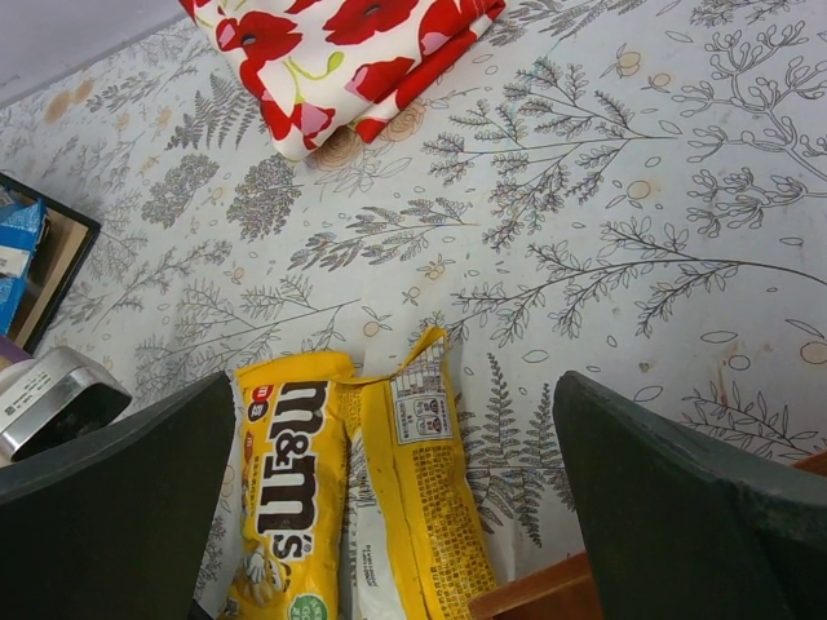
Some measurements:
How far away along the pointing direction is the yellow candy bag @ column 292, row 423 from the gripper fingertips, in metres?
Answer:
0.043 m
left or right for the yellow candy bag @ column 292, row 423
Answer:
left
